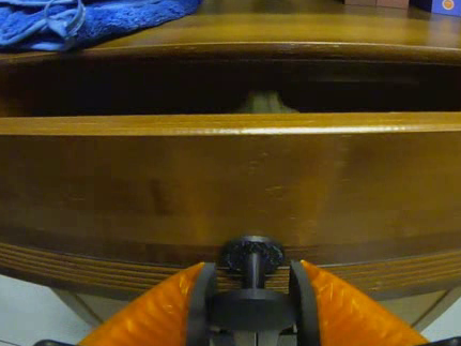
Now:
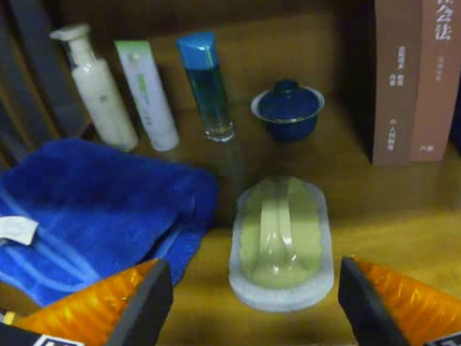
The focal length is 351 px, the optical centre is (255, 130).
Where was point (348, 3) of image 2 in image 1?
out of view
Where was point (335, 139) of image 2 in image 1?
[311, 0]
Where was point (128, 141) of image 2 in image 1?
out of view
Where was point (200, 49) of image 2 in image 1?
out of view
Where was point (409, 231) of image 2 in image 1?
[380, 21]
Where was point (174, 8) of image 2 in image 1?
out of view
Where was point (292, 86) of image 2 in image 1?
out of view
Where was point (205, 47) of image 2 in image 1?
out of view
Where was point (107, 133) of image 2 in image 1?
out of view
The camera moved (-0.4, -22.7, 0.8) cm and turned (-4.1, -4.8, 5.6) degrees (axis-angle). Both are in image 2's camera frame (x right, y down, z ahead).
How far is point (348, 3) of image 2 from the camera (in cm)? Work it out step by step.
Match in image 1: out of view, so can't triangulate
Depth by eye ≈ 37.8 cm
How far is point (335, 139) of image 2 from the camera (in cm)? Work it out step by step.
Match in image 1: (311, 0)
Lens distortion: too large to triangulate
Depth by eye ≈ 36.6 cm
